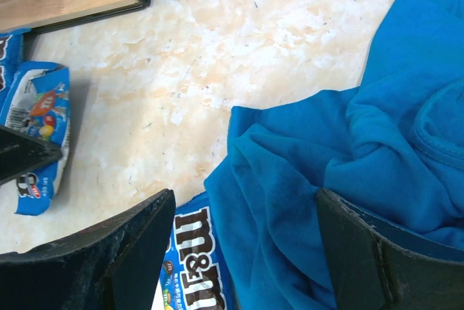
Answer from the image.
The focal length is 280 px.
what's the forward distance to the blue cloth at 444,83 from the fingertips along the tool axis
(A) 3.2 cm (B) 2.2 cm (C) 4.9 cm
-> C
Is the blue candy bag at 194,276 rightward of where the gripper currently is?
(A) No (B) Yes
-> A
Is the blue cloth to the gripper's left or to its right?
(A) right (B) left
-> A
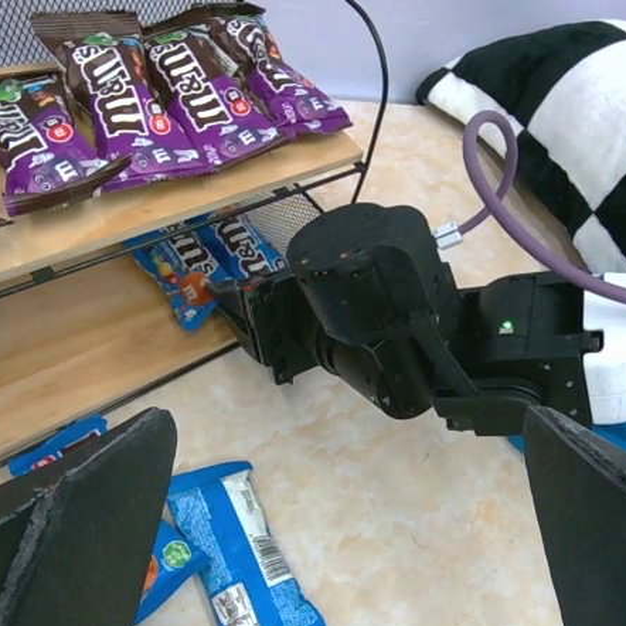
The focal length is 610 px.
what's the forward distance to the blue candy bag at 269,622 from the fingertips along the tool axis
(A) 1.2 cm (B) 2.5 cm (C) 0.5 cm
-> B
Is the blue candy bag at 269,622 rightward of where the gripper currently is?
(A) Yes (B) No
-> B
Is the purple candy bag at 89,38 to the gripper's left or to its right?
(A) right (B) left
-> B
